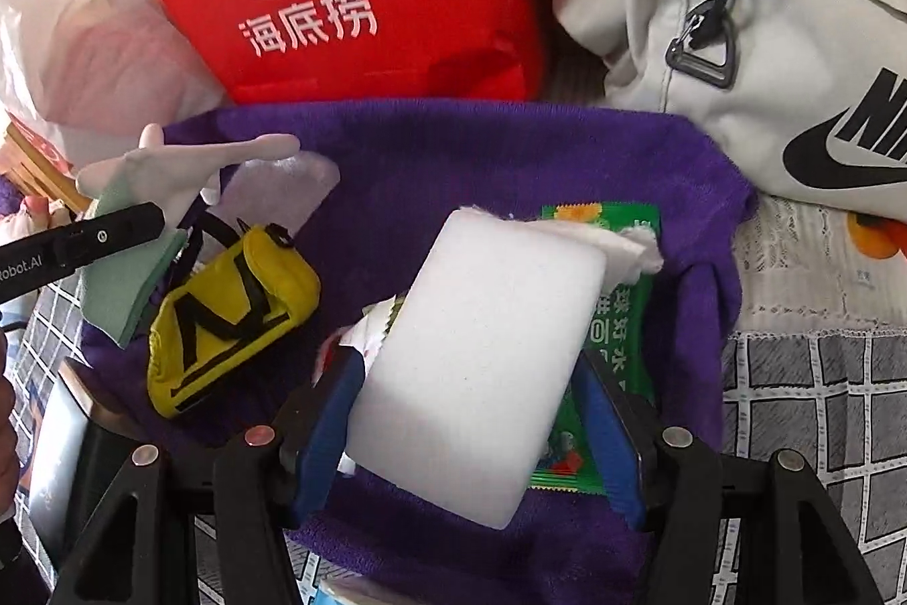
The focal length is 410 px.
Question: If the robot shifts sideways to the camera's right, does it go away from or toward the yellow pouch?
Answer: away from

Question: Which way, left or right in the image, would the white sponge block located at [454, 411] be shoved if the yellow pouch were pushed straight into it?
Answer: right

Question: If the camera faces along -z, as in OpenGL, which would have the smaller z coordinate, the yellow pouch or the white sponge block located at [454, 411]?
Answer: the yellow pouch

